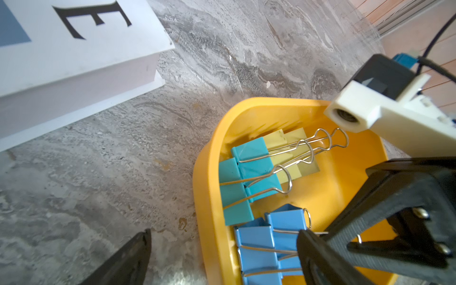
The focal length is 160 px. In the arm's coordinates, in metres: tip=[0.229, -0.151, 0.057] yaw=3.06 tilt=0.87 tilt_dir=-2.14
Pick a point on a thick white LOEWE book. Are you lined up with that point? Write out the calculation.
Thick white LOEWE book: pixel (73, 61)
Spot straight below the gripper: (199, 222)
Gap right in the image ≈ -0.084 m
Gap up in the image ≈ 0.080 m
Image right, in the arm's axes = (cos(yaw), sin(yaw)) = (cos(3.06), sin(3.06)) = (-0.997, 0.082)
Image up, in the arm's axes = (-sin(yaw), cos(yaw)) = (-0.082, -0.997)
Move = gap right × image right + gap up × image up = -0.084 × (-0.997, 0.082) + 0.080 × (-0.082, -0.997) = (0.077, -0.087) m
New position = tip + move = (0.229, -0.151) + (0.077, -0.087) = (0.306, -0.238) m
Distance to move = √(0.077² + (-0.087)²) = 0.116 m
Lined up (within 0.02 m)? 0.116 ≥ 0.02, so no
